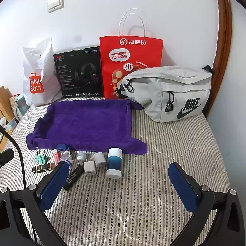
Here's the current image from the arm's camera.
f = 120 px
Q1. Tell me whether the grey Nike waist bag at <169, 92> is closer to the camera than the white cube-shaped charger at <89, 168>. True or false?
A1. false

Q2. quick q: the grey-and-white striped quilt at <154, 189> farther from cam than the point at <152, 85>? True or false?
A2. false

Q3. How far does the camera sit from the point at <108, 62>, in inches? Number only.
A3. 16

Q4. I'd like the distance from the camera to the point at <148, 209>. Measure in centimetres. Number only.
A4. 21

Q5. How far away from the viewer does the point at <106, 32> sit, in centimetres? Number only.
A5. 38

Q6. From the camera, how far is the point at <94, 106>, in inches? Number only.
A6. 18

